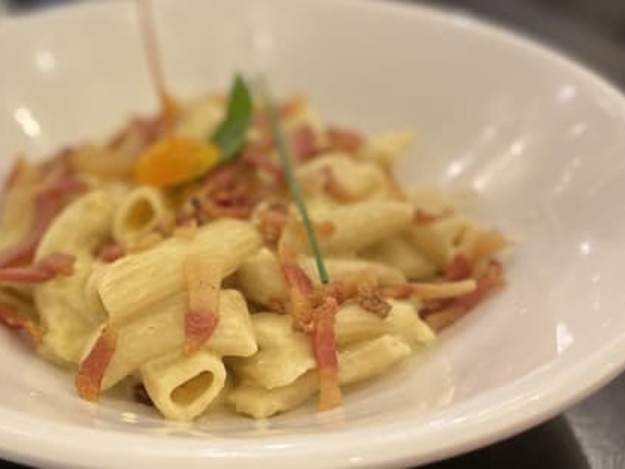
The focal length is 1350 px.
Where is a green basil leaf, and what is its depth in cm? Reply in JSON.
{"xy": [235, 121], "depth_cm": 44.0}
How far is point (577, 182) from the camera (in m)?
0.407
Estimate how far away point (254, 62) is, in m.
0.509
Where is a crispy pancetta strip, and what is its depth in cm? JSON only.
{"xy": [202, 300], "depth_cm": 34.8}
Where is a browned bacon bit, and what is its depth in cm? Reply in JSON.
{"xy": [326, 354], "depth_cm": 34.6}
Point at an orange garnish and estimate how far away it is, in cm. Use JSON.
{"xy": [174, 161], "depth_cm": 42.2}
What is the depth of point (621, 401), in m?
0.371
